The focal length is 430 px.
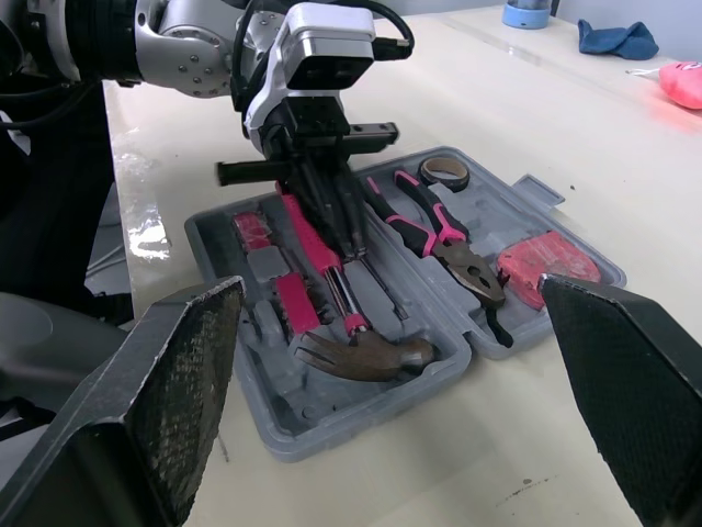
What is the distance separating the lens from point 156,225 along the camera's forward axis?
0.339 meters

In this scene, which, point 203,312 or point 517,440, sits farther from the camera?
point 517,440

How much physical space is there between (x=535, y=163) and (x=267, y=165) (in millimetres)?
274

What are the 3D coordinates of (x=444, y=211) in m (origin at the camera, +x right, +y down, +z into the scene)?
(0.071, -0.038, 0.321)

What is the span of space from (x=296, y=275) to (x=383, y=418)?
4.11 inches

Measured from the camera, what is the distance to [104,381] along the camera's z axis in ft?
0.197

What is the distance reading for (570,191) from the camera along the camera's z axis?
1.223 ft

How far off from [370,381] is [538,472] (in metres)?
0.091

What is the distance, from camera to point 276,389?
0.224 meters

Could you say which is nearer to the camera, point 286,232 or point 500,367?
point 500,367

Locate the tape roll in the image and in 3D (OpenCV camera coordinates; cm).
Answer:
(444, 170), at (8.1, -7.8, 36.7)

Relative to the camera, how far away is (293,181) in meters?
0.269

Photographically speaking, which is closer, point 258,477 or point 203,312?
point 203,312

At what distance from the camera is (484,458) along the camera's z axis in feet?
0.680

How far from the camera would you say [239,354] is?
0.767ft

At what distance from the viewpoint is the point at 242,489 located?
195mm

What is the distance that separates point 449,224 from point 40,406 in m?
0.358

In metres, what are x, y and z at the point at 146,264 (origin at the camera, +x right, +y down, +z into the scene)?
(-0.145, 0.001, 0.307)

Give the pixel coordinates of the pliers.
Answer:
(440, 236)
